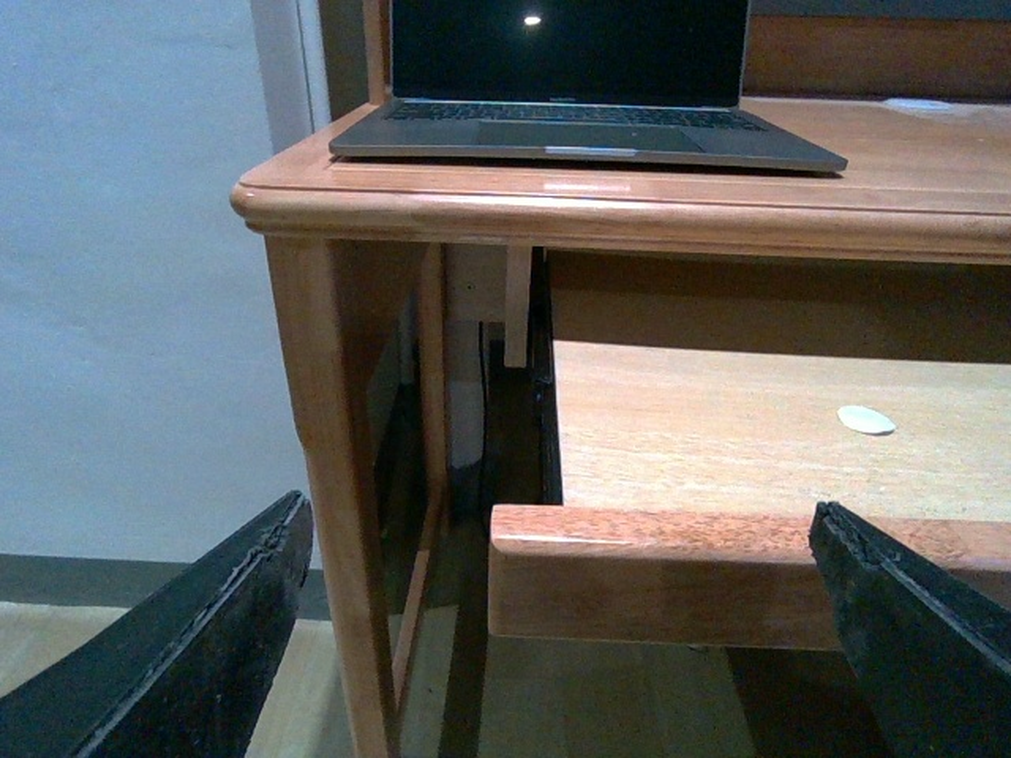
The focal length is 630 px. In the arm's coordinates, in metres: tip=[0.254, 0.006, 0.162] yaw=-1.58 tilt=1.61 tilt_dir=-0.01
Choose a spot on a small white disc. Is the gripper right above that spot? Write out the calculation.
Small white disc: at (861, 419)
Spot straight below the gripper: below the picture
Gap right in the picture ≈ 0.160 m
Gap up in the picture ≈ 0.170 m
Picture right, in the arm's axes = (cos(yaw), sin(yaw)) = (cos(-1.58), sin(-1.58)) = (-0.009, -1.000)
Picture up, in the arm's axes = (-sin(yaw), cos(yaw)) = (1.000, -0.009)
Move = gap right × picture right + gap up × picture up = 0.160 × (-0.009, -1.000) + 0.170 × (1.000, -0.009) = (0.169, -0.162) m
New position = tip + move = (0.254, 0.006) + (0.169, -0.162) = (0.423, -0.156) m
Distance to move = √(0.169² + (-0.162)²) = 0.234 m
Lined up (within 0.02 m)? 0.234 ≥ 0.02, so no
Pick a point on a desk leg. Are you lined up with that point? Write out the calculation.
Desk leg: at (313, 277)
Spot straight below the gripper: below the picture
Gap right in the picture ≈ -0.109 m
Gap up in the picture ≈ 0.246 m
Picture right, in the arm's axes = (cos(yaw), sin(yaw)) = (cos(-1.58), sin(-1.58)) = (-0.009, -1.000)
Picture up, in the arm's axes = (-sin(yaw), cos(yaw)) = (1.000, -0.009)
Move = gap right × picture right + gap up × picture up = -0.109 × (-0.009, -1.000) + 0.246 × (1.000, -0.009) = (0.247, 0.107) m
New position = tip + move = (0.254, 0.006) + (0.247, 0.107) = (0.501, 0.113) m
Distance to move = √(0.247² + 0.107²) = 0.269 m
Lined up (within 0.02 m)? 0.269 ≥ 0.02, so no
